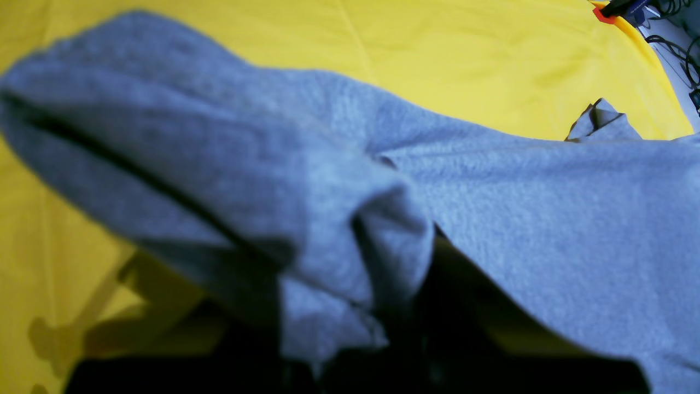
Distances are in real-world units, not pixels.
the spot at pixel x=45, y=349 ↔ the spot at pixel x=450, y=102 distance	32 cm.
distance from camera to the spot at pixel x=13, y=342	13 cm.
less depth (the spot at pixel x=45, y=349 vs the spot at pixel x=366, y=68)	The spot at pixel x=45, y=349.
